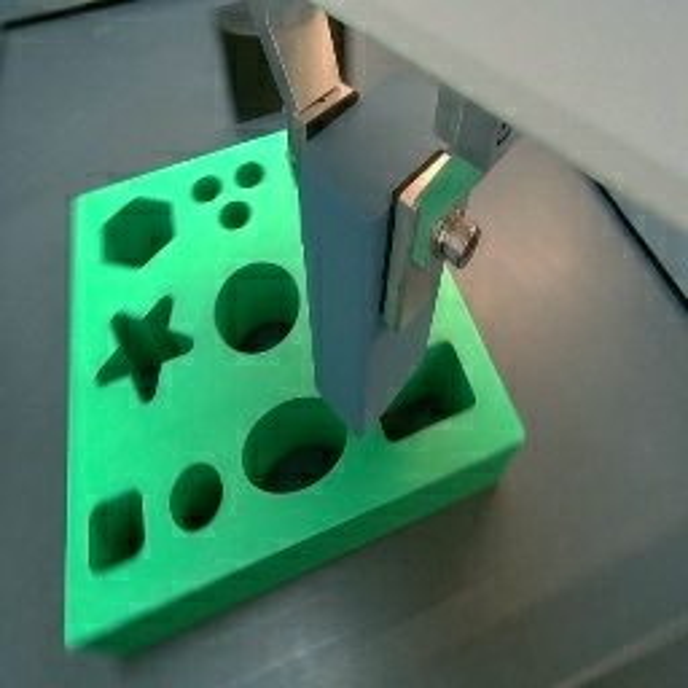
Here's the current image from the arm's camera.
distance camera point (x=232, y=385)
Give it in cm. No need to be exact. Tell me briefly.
Seen from the camera, point (x=232, y=385) lies at a depth of 23 centimetres.
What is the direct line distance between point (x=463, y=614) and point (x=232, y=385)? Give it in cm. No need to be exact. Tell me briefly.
The 3D distance between point (x=463, y=614) and point (x=232, y=385) comes to 16 centimetres.
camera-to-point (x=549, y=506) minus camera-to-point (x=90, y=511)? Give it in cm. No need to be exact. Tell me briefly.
Subtracting the depth of point (x=90, y=511) from that of point (x=549, y=506) gives 4 centimetres.
